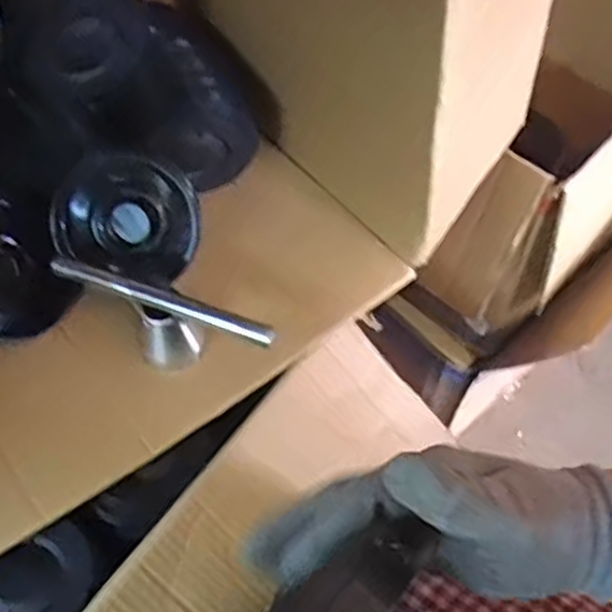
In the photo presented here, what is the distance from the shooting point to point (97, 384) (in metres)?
0.619

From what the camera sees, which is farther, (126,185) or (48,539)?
(126,185)

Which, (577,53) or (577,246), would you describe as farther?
(577,246)

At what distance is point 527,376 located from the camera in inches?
56.43

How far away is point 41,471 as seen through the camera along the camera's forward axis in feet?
1.890

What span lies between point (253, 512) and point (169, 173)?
296 millimetres

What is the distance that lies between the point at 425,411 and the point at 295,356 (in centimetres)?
15.1

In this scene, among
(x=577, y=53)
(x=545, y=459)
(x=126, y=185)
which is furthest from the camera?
(x=545, y=459)

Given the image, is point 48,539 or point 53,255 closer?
point 48,539

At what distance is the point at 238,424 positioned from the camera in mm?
615

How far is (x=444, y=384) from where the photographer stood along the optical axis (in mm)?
1095

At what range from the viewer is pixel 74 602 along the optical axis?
56.6 cm

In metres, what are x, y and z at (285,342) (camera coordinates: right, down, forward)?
(-0.018, 0.032, 0.643)

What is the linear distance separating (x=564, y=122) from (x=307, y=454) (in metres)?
0.925

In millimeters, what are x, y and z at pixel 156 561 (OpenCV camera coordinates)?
(-113, 193, 553)

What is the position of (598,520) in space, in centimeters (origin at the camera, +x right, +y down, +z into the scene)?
(12.7, 9.3, 31.4)

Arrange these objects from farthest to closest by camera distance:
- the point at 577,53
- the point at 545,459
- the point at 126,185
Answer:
the point at 545,459 → the point at 577,53 → the point at 126,185

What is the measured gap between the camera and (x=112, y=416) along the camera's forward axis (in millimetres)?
604

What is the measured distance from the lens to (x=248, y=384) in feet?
2.040

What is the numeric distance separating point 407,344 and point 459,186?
526mm

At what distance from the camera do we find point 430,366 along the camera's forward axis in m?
1.092

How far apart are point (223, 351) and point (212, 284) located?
0.064 metres
